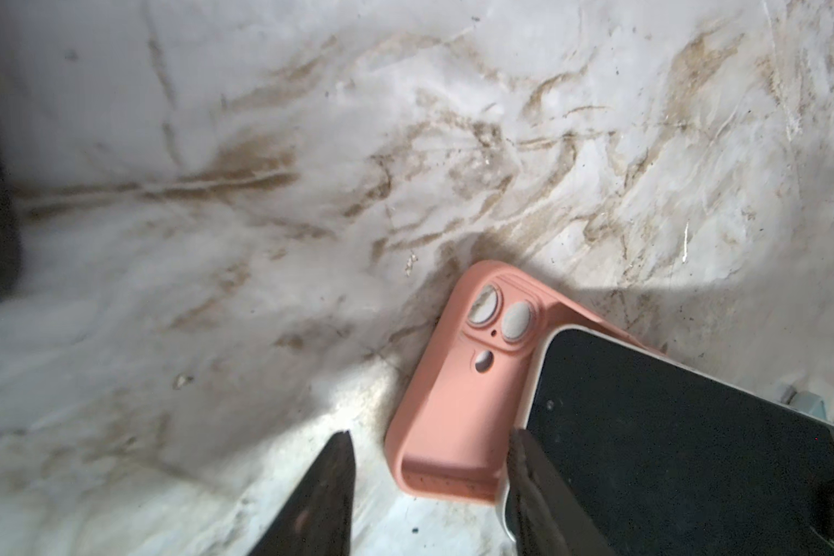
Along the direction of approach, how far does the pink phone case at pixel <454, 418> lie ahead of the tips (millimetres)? about 24 millimetres
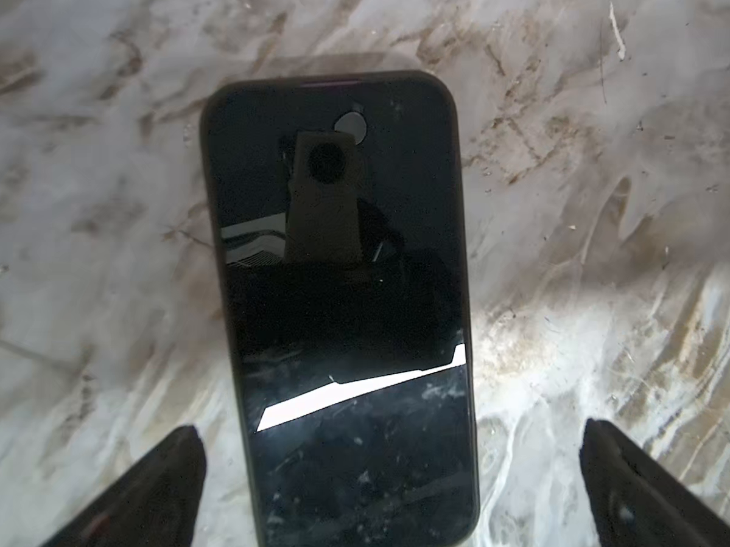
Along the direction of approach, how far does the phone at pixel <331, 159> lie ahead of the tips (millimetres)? about 55 millimetres
